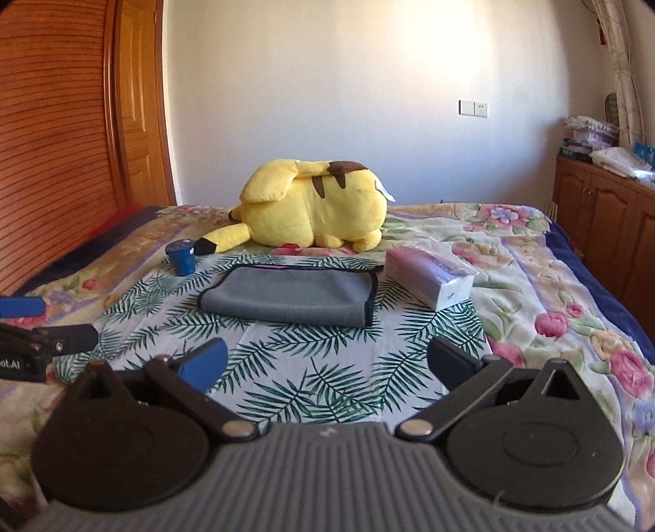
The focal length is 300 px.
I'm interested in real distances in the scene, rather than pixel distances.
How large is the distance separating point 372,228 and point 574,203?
130.6cm

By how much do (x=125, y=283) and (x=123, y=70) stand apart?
1.442m

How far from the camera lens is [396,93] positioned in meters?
1.388

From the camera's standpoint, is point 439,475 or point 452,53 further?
point 452,53

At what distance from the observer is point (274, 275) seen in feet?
1.858

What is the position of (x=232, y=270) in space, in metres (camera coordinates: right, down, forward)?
(-0.188, 0.005, 0.573)

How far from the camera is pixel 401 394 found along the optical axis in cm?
31.7

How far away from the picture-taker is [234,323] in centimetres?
44.3

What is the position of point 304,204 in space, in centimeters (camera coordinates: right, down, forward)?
(-5.8, -15.1, 71.4)

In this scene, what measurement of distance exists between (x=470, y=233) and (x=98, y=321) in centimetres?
90.7

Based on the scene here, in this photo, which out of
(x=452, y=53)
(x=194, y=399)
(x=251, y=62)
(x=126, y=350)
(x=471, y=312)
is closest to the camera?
(x=194, y=399)

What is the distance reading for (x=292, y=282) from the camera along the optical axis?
0.542 meters

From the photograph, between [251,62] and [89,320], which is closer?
[89,320]

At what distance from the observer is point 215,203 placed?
186.2cm

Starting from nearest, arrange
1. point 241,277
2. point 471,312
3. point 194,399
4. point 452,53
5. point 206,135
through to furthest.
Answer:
1. point 194,399
2. point 471,312
3. point 241,277
4. point 452,53
5. point 206,135

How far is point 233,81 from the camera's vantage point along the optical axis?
1472 millimetres

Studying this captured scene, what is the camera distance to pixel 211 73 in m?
1.457

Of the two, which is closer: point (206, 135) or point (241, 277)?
point (241, 277)

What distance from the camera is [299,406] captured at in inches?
12.09

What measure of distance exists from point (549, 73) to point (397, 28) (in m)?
0.908

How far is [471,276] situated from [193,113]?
1845mm

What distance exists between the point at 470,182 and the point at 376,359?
148.7cm

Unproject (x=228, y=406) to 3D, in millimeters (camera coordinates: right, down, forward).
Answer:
(-113, 156, 303)
